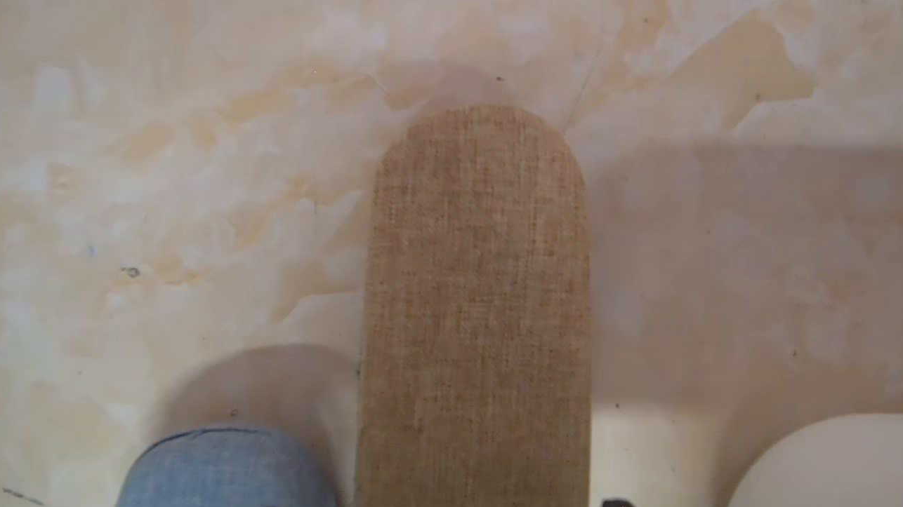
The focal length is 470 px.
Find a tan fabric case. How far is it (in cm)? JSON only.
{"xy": [478, 302], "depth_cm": 12.0}
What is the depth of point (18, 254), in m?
0.148
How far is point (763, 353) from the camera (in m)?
0.143
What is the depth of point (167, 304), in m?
0.146
